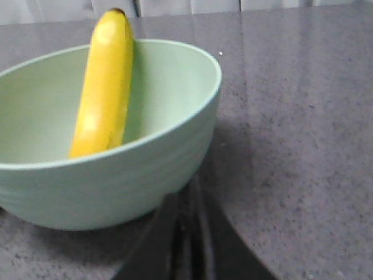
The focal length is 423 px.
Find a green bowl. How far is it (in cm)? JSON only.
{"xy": [124, 178], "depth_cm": 24.5}
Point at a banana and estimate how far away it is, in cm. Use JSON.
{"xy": [104, 96], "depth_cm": 34.7}
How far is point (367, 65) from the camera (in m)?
0.505
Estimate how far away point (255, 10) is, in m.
0.759
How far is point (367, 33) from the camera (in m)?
0.591
